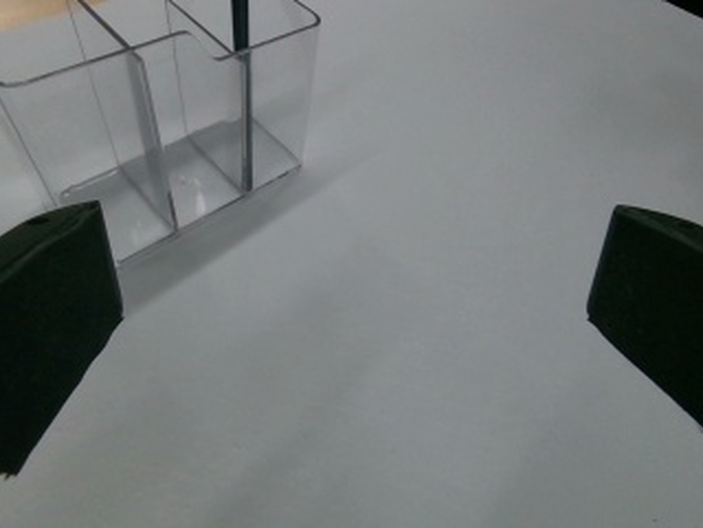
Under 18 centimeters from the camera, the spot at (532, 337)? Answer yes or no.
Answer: No
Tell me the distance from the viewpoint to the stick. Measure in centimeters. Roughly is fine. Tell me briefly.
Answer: Somewhere near 21 centimeters.
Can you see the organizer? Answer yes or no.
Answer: Yes
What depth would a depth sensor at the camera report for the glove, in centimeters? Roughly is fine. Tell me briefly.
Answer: I'd need a view that shows the glove, and this one doesn't.
